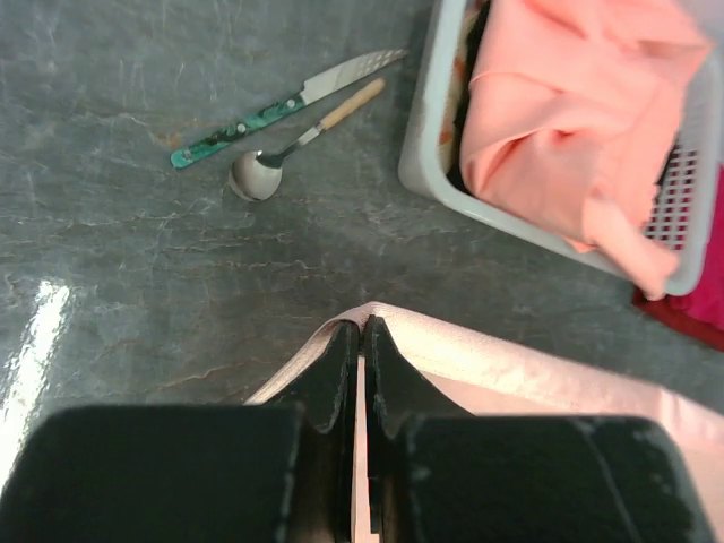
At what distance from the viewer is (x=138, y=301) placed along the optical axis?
1.006ft

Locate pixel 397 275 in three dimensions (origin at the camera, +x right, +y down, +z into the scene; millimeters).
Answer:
(26, 2, 399)

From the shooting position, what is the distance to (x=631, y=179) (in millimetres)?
411

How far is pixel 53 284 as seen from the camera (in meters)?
0.284

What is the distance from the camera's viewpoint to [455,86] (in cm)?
33.9

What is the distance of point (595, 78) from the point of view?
1.173 ft

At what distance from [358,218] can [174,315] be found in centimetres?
16.4

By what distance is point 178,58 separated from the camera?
317 millimetres

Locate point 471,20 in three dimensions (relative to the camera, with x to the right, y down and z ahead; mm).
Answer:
(81, -198, 345)

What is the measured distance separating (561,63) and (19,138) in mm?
383

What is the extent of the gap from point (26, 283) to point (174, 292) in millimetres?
87

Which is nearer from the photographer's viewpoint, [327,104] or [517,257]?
[327,104]

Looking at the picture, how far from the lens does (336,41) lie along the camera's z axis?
0.372 m

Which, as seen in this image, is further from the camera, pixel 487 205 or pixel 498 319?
pixel 498 319

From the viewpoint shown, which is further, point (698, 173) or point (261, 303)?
point (698, 173)

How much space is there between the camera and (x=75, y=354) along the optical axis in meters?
0.290

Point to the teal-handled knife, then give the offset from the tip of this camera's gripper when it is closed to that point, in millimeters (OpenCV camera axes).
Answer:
(283,108), offset (-65, -149, 198)

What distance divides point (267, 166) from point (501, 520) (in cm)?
32.7
